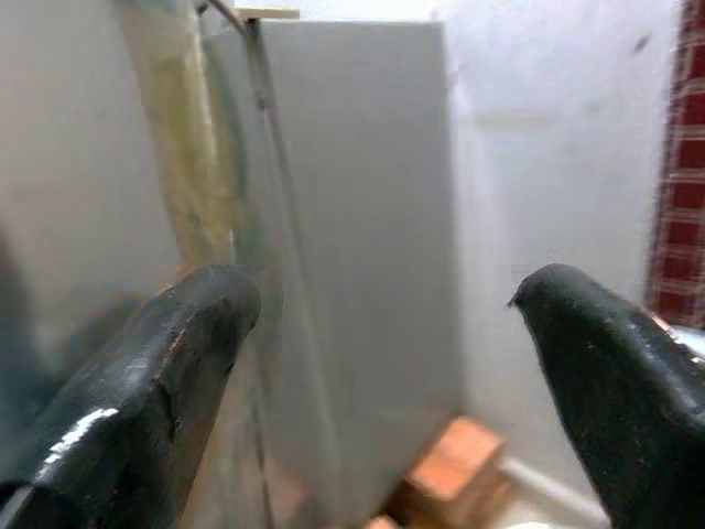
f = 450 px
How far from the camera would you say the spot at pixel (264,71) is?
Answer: 45.5 centimetres
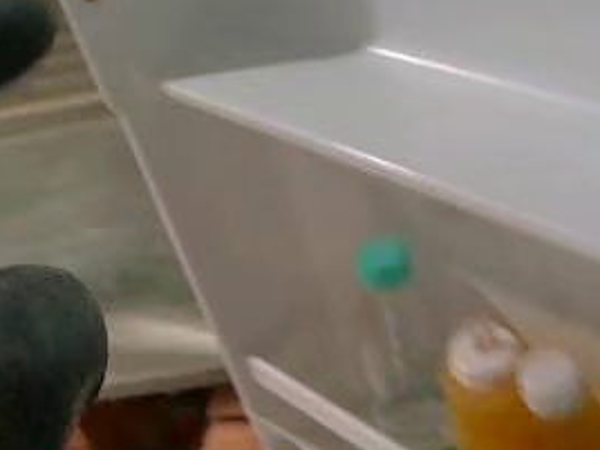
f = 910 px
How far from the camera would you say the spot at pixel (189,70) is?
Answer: 45.4 centimetres
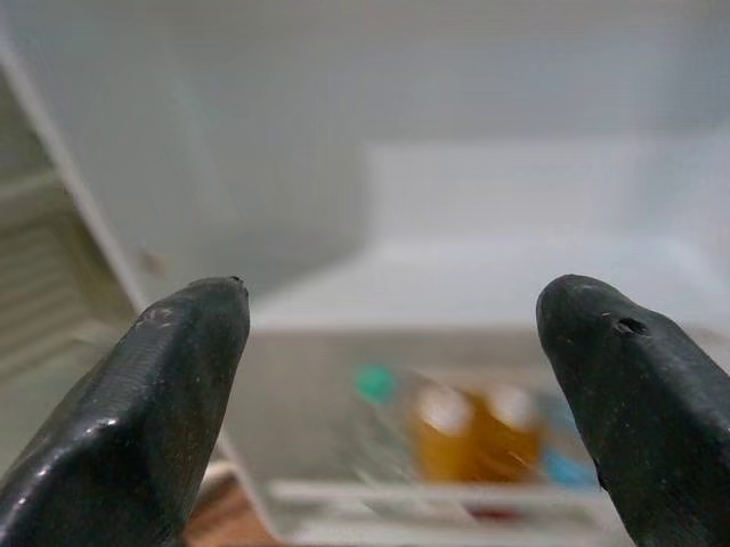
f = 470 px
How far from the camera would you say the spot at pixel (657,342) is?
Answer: 6.8 centimetres
